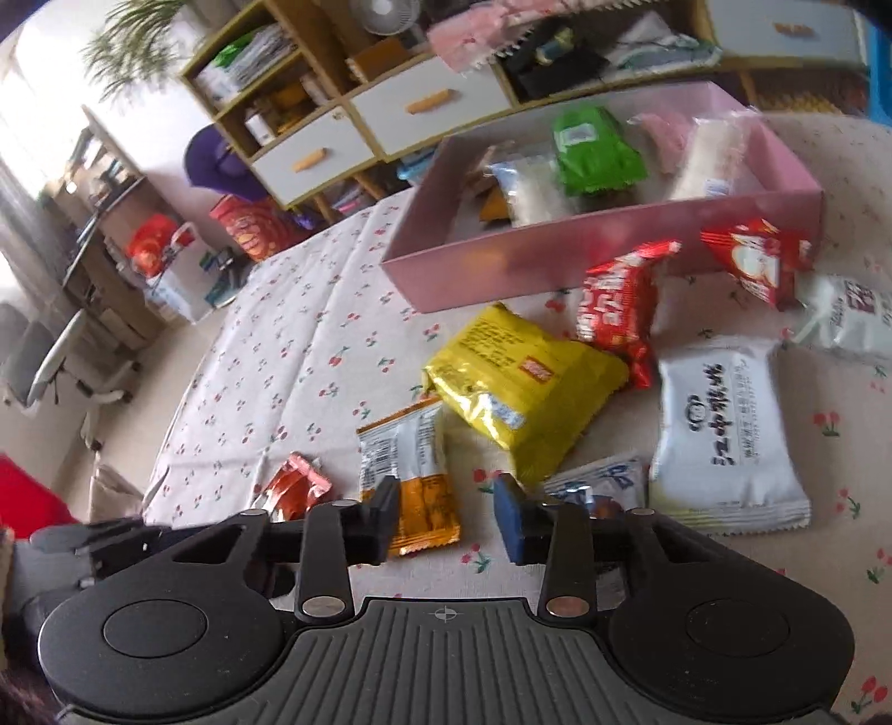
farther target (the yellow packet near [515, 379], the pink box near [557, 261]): the pink box
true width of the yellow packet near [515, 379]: 5.4 centimeters
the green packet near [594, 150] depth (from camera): 22.2 centimeters
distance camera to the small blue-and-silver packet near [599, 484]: 14.6 centimeters
